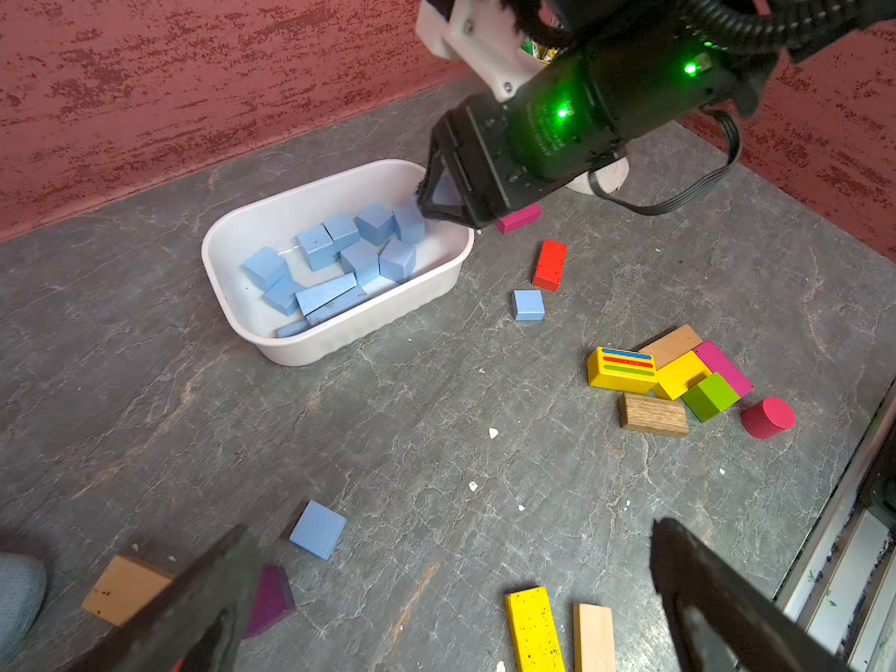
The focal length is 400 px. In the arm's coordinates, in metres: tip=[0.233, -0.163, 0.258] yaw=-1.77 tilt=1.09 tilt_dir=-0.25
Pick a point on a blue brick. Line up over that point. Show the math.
Blue brick: at (265, 266)
Spot straight below the gripper: (426, 591)
Error right in the image: about -0.174 m
Error up in the image: about 0.260 m
Image right, in the arm's axes = (cos(yaw), sin(yaw)) = (cos(-1.77), sin(-1.77)) = (-0.198, -0.980)
Image up, in the arm's axes = (-sin(yaw), cos(yaw)) = (0.980, -0.198)
Move = error right * image right + error up * image up = -0.174 * (-0.198, -0.980) + 0.260 * (0.980, -0.198) = (0.289, 0.119) m
Target = tip + move = (0.233, -0.163) + (0.289, 0.119) = (0.522, -0.044) m
Length of the move = sqrt(0.289^2 + 0.119^2) = 0.313 m
Lined up before moving (within 0.02 m)? 0.313 >= 0.02, so no
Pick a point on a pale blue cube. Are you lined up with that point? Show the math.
Pale blue cube: at (375, 219)
Spot straight below the gripper: (426, 591)
Error right in the image: about -0.071 m
Error up in the image: about 0.332 m
Image right, in the arm's axes = (cos(yaw), sin(yaw)) = (cos(-1.77), sin(-1.77)) = (-0.198, -0.980)
Image up, in the arm's axes = (-sin(yaw), cos(yaw)) = (0.980, -0.198)
Move = error right * image right + error up * image up = -0.071 * (-0.198, -0.980) + 0.332 * (0.980, -0.198) = (0.339, 0.004) m
Target = tip + move = (0.233, -0.163) + (0.339, 0.004) = (0.572, -0.159) m
Length of the move = sqrt(0.339^2 + 0.004^2) = 0.339 m
Lined up (within 0.02 m)? 0.339 >= 0.02, so no
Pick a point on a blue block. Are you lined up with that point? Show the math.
Blue block: at (316, 533)
Spot straight below the gripper: (426, 591)
Error right in the image: about -0.085 m
Error up in the image: about 0.034 m
Image right, in the arm's axes = (cos(yaw), sin(yaw)) = (cos(-1.77), sin(-1.77)) = (-0.198, -0.980)
Image up, in the arm's axes = (-sin(yaw), cos(yaw)) = (0.980, -0.198)
Move = error right * image right + error up * image up = -0.085 * (-0.198, -0.980) + 0.034 * (0.980, -0.198) = (0.050, 0.077) m
Target = tip + move = (0.233, -0.163) + (0.050, 0.077) = (0.283, -0.086) m
Length of the move = sqrt(0.050^2 + 0.077^2) = 0.092 m
Lined up (within 0.02 m)? 0.092 >= 0.02, so no
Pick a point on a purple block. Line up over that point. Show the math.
Purple block: at (273, 606)
Spot straight below the gripper: (426, 591)
Error right in the image: about -0.102 m
Error up in the image: about -0.009 m
Image right, in the arm's axes = (cos(yaw), sin(yaw)) = (cos(-1.77), sin(-1.77)) = (-0.198, -0.980)
Image up, in the arm's axes = (-sin(yaw), cos(yaw)) = (0.980, -0.198)
Move = error right * image right + error up * image up = -0.102 * (-0.198, -0.980) + (-0.009) * (0.980, -0.198) = (0.011, 0.102) m
Target = tip + move = (0.233, -0.163) + (0.011, 0.102) = (0.244, -0.061) m
Length of the move = sqrt(0.011^2 + 0.102^2) = 0.103 m
Lined up before moving (within 0.02 m)? 0.103 >= 0.02, so no
